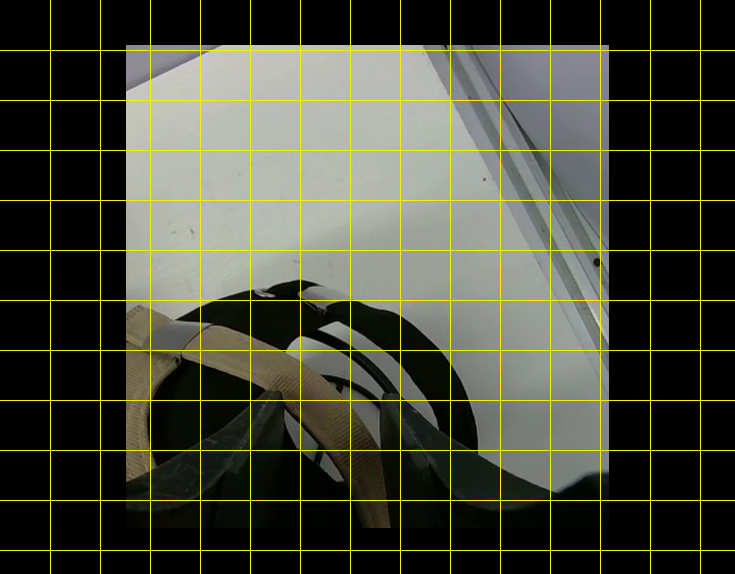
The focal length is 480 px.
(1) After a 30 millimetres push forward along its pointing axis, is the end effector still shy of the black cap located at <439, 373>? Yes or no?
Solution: no
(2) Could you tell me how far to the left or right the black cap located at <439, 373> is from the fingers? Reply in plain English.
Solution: Roughly 41 millimetres to the right for the black cap located at <439, 373>.
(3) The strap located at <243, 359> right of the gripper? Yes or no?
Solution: no
